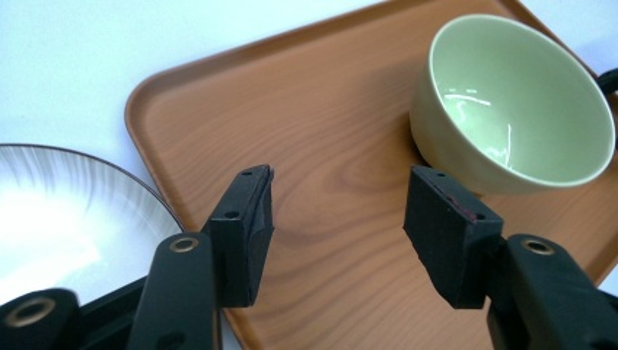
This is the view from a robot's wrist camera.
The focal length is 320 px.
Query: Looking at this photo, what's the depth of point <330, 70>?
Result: Approximately 24.8 centimeters
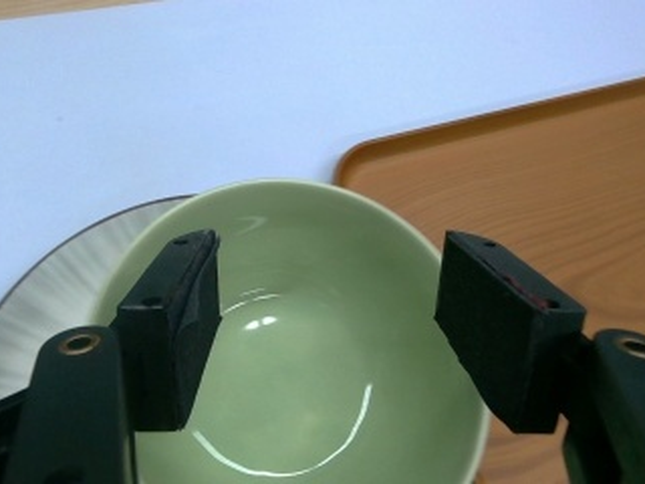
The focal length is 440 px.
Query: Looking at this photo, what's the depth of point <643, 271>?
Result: Approximately 25.2 centimeters
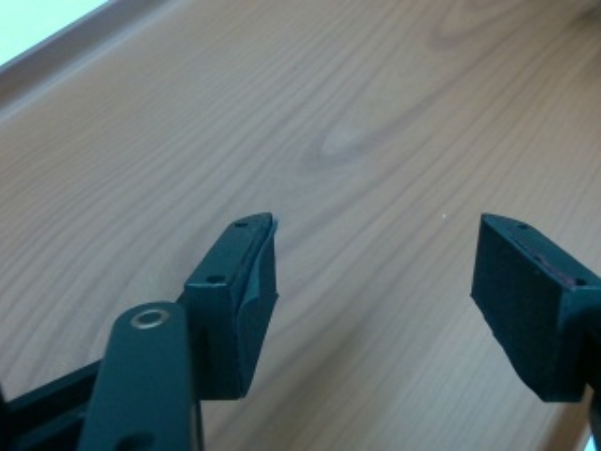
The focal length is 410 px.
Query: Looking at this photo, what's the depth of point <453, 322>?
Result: Approximately 15.7 centimeters
